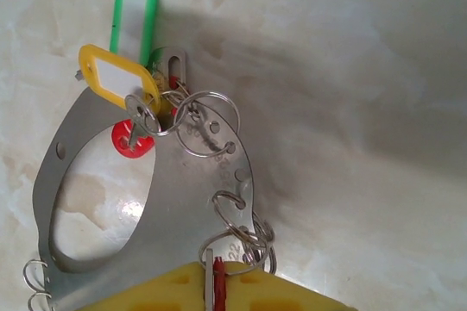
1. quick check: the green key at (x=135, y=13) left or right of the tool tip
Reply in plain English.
Pretty sure it's left.
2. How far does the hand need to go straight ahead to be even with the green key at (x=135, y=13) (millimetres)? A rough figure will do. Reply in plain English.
Still 95 mm.
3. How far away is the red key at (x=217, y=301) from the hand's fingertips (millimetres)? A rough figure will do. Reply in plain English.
The red key at (x=217, y=301) is 23 mm away.
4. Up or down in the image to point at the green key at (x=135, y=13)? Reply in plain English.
Nudge it up.
